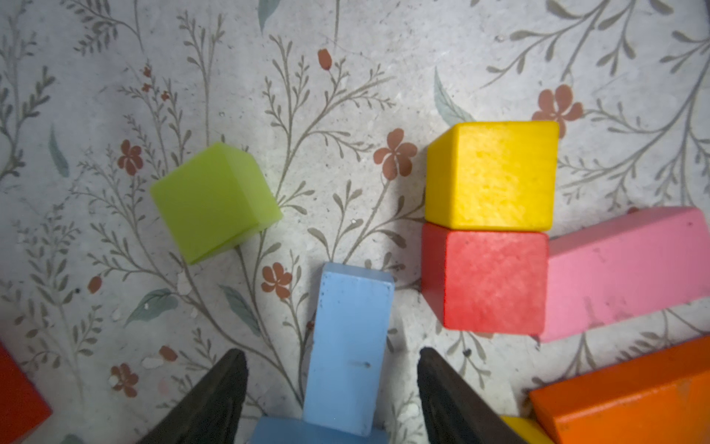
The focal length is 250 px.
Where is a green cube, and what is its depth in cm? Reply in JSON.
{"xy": [215, 200], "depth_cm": 8.6}
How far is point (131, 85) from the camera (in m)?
0.109
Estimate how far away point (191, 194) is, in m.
0.086
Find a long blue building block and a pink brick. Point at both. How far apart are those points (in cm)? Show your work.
Long blue building block: pixel (350, 346), depth ≈ 9.9 cm
Pink brick: pixel (625, 269), depth ≈ 8.9 cm
Gap in the image plane ≈ 10.3 cm
Depth gap = 9.9 − 8.9 = 1.0 cm
Distance = √(gap in the image plane² + depth gap²) = √(10.3² + 1.0²) = 10.3 cm
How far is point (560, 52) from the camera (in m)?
0.095
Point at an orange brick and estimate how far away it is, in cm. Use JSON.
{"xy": [622, 404], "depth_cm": 9.0}
